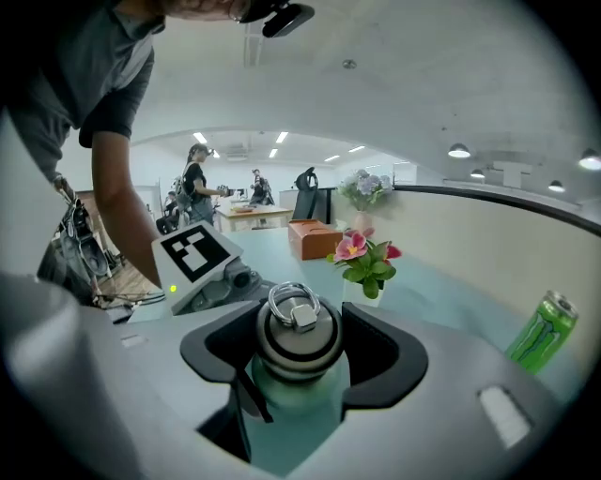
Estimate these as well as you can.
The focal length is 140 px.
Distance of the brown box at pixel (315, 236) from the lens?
0.430 meters
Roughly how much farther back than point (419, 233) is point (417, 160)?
2.768 meters
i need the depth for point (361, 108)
2.231 meters
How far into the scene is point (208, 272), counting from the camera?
0.114 meters
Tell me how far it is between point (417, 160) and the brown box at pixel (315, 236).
4.843 meters
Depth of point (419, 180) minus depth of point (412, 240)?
3.395 meters
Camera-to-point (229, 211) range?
1.675 meters
